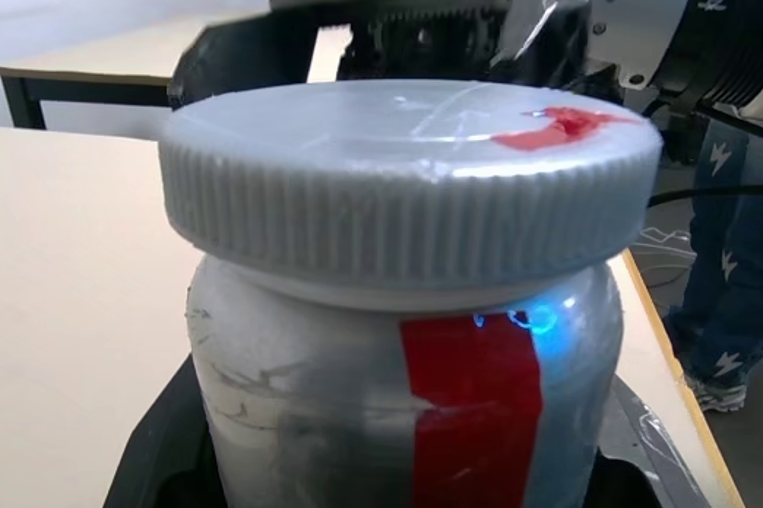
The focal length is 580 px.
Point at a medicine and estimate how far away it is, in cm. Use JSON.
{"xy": [405, 316], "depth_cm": 6.3}
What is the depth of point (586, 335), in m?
0.07
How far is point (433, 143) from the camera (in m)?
0.06
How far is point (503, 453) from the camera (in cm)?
6.7
